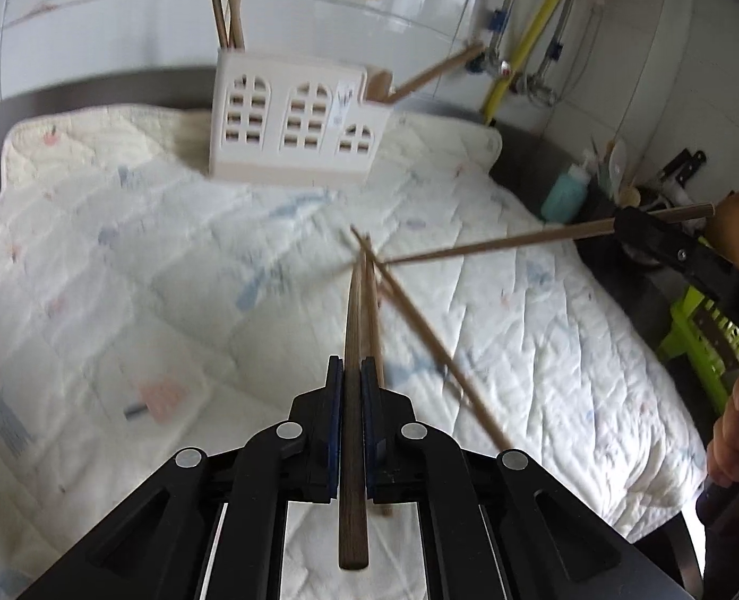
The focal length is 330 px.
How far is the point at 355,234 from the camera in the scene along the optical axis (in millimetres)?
302

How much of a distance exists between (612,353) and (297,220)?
374mm

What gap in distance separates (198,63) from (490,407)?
0.467 m

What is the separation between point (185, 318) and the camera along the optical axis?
18.6cm

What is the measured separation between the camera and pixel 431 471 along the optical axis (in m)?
0.067

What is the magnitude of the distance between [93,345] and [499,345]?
296 millimetres

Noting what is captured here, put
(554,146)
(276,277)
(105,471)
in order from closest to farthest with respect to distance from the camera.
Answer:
(105,471) < (276,277) < (554,146)

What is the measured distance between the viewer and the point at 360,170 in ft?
1.184

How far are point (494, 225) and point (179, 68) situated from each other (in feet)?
1.488

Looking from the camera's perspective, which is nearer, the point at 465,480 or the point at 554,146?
the point at 465,480

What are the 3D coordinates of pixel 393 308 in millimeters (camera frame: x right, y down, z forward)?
(18, 6, 250)

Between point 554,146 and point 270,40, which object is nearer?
point 270,40

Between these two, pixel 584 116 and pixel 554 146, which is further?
pixel 554 146

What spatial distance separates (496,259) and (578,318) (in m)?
0.122

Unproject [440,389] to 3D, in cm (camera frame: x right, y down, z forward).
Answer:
(4.8, 6.0, 21.0)

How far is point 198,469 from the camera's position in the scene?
0.062m

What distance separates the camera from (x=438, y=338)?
0.780 ft

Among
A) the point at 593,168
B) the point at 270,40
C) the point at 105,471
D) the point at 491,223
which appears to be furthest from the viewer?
the point at 593,168

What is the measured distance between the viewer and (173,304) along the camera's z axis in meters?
0.189

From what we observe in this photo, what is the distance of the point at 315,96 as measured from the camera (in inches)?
10.70

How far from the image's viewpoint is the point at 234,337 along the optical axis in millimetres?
190

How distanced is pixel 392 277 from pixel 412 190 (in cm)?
20.2

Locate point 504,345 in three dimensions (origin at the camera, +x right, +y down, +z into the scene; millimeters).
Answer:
(112, 38, 255)
